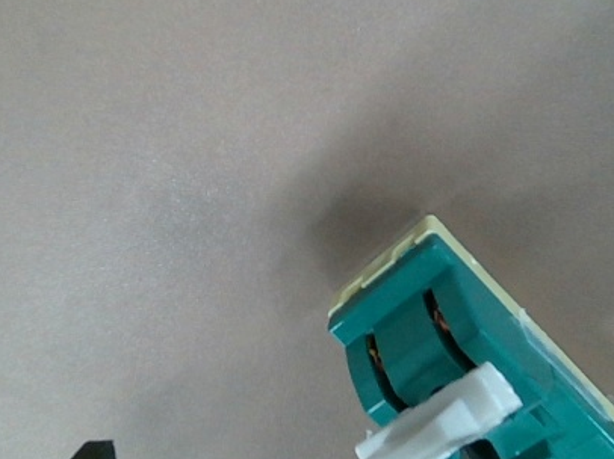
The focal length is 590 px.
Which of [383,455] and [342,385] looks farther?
[342,385]

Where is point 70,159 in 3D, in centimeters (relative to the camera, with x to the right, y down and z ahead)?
(-7.9, -2.3, 19.7)

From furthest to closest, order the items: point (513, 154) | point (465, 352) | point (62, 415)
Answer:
1. point (62, 415)
2. point (513, 154)
3. point (465, 352)

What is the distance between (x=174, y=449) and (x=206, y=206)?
0.338ft

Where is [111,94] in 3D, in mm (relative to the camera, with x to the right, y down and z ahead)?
(-62, -43, 187)

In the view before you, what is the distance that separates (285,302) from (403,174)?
0.060 m

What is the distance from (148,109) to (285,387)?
0.351ft

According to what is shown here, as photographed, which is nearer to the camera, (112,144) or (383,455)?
(383,455)

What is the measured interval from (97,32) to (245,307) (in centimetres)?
10.0

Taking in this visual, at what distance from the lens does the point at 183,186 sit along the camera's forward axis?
0.634ft

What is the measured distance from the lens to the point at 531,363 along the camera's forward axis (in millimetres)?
152

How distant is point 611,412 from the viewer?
7.04 inches

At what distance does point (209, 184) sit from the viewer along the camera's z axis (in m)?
0.192

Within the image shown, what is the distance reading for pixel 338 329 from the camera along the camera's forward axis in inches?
6.88

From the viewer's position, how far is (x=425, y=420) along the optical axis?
0.466 ft

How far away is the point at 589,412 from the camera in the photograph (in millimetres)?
161

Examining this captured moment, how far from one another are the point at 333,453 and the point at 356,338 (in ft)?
0.224

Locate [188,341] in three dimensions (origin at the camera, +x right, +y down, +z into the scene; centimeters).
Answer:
(-4.3, 4.1, 21.3)

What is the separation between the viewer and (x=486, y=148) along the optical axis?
17.2cm

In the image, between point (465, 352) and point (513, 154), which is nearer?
point (465, 352)

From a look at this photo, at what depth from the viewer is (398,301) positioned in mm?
168

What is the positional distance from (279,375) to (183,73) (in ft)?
0.356

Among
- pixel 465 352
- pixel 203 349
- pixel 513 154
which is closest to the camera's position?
pixel 465 352
